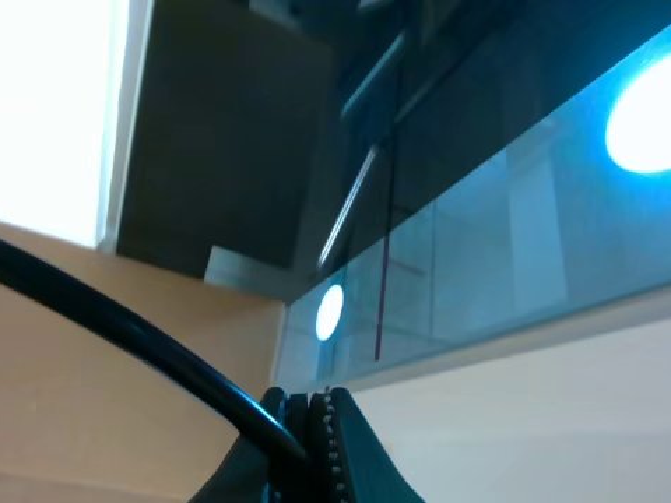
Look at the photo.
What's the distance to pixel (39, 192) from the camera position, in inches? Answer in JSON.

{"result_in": 28.9}

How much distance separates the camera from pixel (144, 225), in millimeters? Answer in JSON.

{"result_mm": 865}

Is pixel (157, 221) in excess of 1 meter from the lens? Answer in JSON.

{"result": false}

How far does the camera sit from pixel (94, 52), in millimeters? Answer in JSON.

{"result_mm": 474}

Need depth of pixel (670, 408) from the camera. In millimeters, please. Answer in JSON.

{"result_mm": 860}

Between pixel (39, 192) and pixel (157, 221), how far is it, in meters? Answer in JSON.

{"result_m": 0.205}

